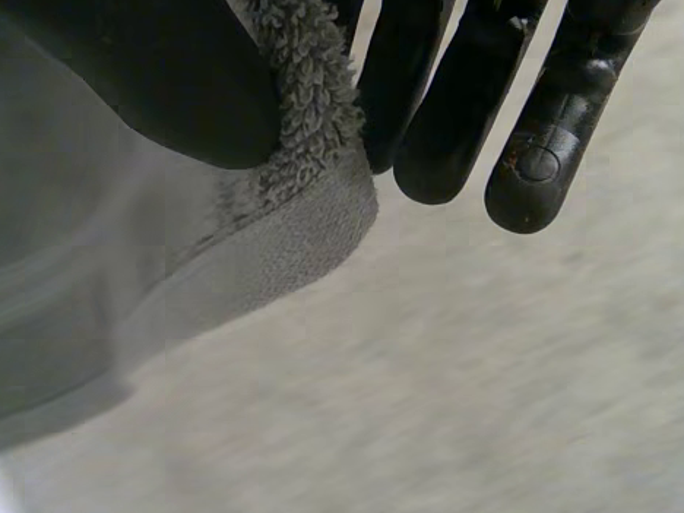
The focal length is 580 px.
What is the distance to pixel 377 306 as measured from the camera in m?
0.594

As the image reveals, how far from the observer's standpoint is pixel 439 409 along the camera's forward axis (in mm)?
583

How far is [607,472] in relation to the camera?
0.575 metres

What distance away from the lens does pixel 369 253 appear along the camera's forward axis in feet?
1.962

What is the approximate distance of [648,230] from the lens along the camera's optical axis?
599mm

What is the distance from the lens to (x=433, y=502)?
1.876ft

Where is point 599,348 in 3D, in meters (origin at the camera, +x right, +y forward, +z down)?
(0.262, 0.588, 0.093)

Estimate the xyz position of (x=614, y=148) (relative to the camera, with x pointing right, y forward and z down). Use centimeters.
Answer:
(29.3, 60.8, -11.6)

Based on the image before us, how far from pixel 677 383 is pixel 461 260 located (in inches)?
9.77

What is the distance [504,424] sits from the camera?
0.581 meters

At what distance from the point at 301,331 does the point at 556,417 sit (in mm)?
268

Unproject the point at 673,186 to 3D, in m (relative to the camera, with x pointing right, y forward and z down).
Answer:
(0.353, 0.603, -0.075)

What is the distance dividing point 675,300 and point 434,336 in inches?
9.95

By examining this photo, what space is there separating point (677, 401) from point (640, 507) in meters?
0.110

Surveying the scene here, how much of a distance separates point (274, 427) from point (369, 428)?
0.094 metres

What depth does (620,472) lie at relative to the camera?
1.885 feet

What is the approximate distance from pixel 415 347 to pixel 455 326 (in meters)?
0.045

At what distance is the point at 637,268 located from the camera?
59.5 centimetres
